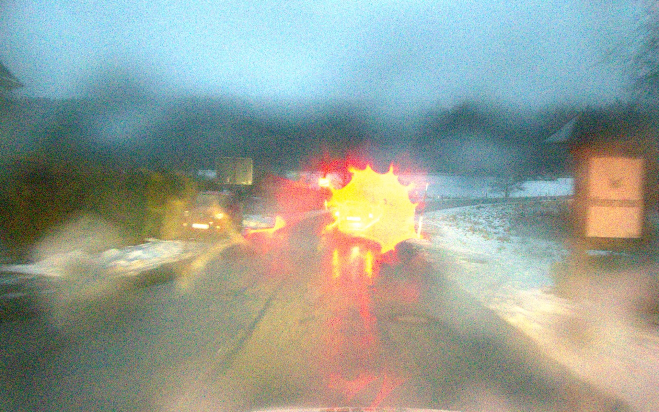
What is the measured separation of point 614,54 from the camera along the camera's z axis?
36.9 ft

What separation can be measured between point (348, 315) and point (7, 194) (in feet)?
21.2

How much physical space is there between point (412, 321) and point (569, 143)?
151 inches

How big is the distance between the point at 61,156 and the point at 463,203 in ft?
53.9

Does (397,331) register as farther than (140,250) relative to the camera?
No

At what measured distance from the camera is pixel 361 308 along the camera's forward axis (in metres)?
8.16

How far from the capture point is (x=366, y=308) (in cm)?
810

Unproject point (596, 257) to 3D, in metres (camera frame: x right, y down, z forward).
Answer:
(4.09, 0.82, 8.65)

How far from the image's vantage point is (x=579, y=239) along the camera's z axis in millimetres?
8637

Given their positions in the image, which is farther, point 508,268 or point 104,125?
point 104,125

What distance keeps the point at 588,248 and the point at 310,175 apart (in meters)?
40.9

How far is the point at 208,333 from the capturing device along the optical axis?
21.5 ft

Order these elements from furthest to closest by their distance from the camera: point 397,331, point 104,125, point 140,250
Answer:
point 104,125 > point 140,250 > point 397,331

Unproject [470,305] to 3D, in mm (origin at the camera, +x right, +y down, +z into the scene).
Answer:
(2066, 1489, 8436)

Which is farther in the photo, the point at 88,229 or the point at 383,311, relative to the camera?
the point at 88,229

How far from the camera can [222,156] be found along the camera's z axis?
27.6 metres

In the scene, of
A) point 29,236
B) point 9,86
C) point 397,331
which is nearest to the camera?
point 397,331

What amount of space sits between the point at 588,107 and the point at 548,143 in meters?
0.79

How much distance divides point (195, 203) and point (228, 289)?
10.3m

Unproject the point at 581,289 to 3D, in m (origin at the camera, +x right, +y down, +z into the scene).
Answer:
(3.70, 1.25, 8.32)

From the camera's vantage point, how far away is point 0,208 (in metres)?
9.57

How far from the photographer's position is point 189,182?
20378 mm

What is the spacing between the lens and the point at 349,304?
830 cm
